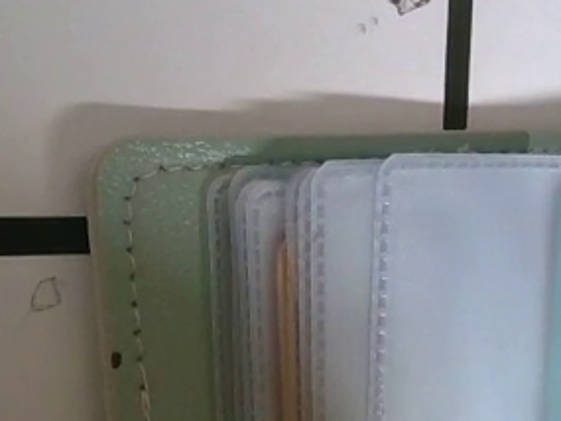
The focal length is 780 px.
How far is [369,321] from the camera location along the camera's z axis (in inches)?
3.41

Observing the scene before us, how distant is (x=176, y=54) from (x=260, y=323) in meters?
0.031

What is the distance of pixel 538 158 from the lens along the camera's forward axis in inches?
3.72

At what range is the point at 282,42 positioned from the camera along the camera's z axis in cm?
9.4

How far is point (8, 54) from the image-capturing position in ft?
0.270

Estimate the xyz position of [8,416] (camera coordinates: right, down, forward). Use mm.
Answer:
(-28, 22, 84)

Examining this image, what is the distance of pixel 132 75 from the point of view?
3.43 inches

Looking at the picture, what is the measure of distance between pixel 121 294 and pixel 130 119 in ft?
0.062

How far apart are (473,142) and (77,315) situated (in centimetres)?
5.4

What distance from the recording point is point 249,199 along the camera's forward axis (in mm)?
83

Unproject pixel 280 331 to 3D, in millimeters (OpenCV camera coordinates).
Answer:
(0, 13, 86)

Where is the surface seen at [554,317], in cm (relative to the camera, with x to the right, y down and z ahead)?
(3.5, 1.4, 9.6)

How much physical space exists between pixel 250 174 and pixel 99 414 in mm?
31

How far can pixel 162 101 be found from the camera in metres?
0.088

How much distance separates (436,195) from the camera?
8.8 cm

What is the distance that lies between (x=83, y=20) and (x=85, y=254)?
0.079 ft

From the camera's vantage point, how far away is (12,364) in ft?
0.274
